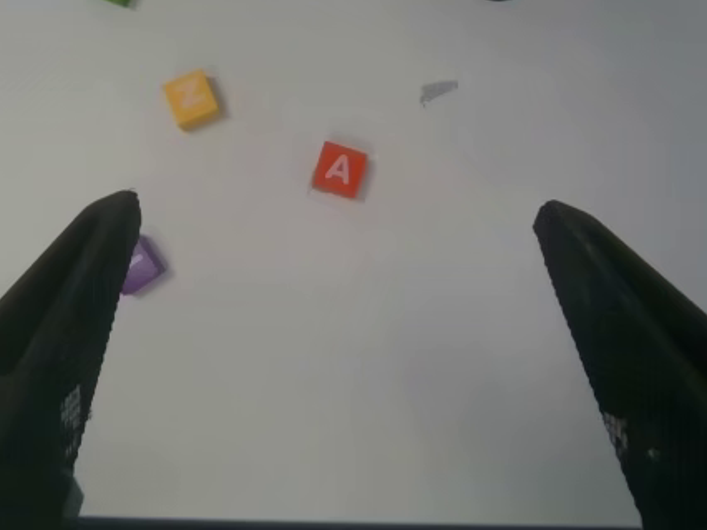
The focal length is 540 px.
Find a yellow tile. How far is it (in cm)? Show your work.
Pixel: (190, 95)
Edge pixels: (182, 76), (201, 124)
Size in pixels = √((201 − 182)² + (124 − 76)²) = 52 px
Physical size ≈ 3.3 cm
Distance = focal length × physical size ÷ size in pixels = 540 × 3.3 ÷ 52 = 34.3 cm
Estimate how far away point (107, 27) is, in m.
0.371
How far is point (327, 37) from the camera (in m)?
0.370
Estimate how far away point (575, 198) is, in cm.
36.3
